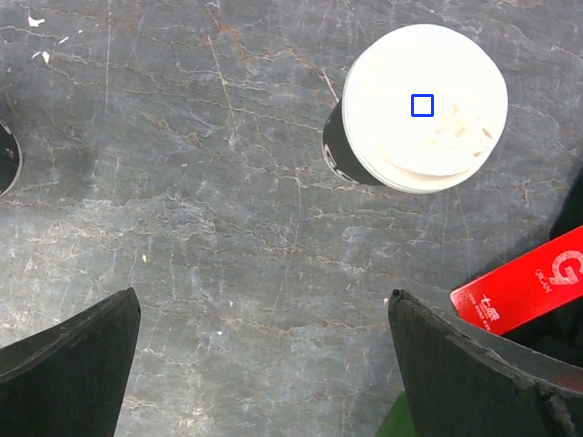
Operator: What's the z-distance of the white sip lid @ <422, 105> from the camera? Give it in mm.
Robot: 231 millimeters
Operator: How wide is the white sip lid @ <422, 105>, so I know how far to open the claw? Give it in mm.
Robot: 86 millimeters
